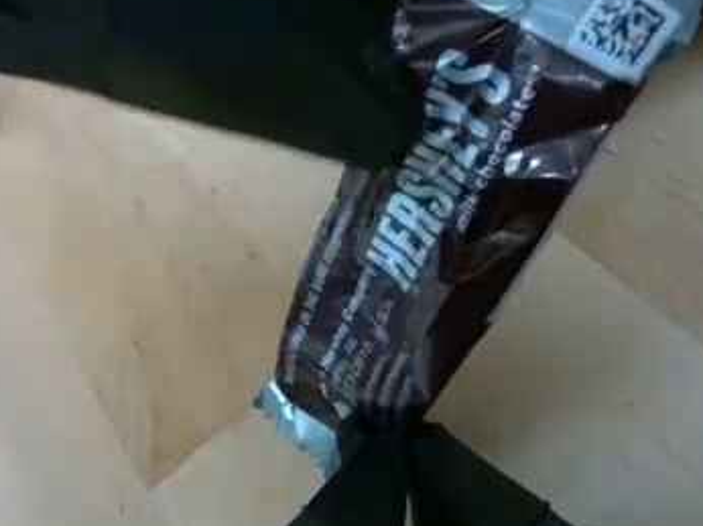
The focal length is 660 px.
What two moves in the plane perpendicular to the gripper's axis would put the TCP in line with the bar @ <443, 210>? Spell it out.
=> Right: zero centimetres, up: four centimetres
